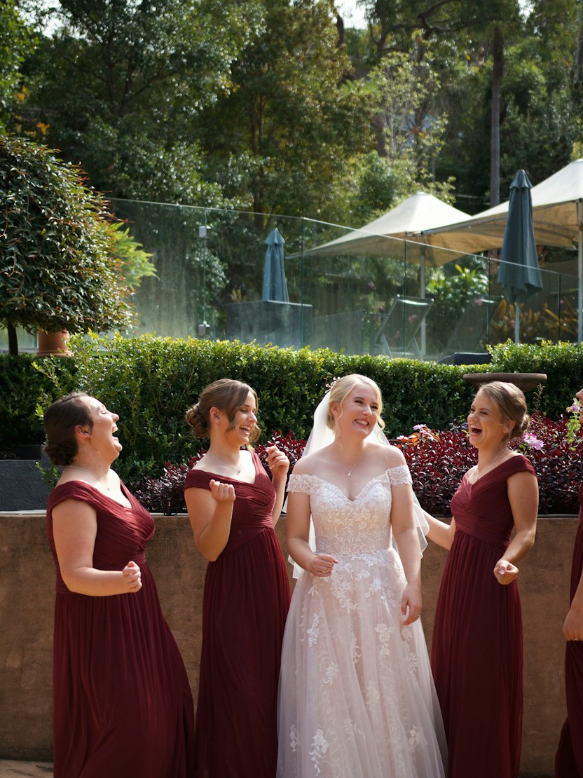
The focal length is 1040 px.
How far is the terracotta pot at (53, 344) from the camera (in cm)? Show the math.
Edges: (37, 342), (69, 342)
True span ≈ 31.9 cm
Span in the image = 69 − 37 = 32 px
Distance = focal length × true span / span in the image = 1040 × 31.9 / 32 = 1036.8 cm
